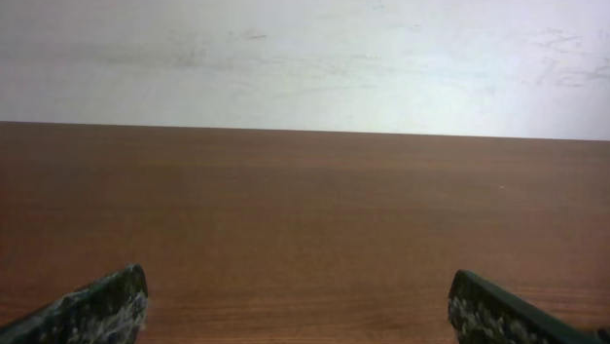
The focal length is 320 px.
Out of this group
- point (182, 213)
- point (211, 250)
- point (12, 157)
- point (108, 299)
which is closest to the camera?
point (108, 299)

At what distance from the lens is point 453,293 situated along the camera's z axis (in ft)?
0.31

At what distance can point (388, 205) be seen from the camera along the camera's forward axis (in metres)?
0.43

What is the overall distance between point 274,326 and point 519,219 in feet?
1.15

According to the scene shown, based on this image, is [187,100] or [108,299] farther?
[187,100]

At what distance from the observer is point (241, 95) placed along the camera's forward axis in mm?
592

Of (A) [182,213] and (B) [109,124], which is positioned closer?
(A) [182,213]

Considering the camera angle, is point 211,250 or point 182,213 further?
point 182,213

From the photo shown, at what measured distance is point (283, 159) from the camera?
0.52 metres

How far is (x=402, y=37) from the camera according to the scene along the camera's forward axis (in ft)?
1.81

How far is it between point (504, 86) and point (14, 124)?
3.049 feet

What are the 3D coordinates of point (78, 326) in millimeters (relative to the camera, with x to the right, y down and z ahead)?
(-47, 32, 65)

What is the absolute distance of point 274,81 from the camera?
58.2cm

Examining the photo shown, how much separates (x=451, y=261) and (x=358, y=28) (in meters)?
0.40

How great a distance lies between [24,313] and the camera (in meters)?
0.26

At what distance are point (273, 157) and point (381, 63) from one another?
26.1cm

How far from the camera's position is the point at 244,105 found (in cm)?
60.3

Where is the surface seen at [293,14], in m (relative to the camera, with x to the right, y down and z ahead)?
(-0.019, -0.265, 0.528)

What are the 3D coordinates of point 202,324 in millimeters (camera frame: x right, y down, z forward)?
(-86, 128, 263)

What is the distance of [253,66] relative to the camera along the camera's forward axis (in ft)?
1.86

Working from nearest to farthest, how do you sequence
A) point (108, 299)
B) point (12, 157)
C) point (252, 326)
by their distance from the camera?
point (108, 299)
point (252, 326)
point (12, 157)

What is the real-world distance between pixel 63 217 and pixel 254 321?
0.27 metres

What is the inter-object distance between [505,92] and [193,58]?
59.1 cm
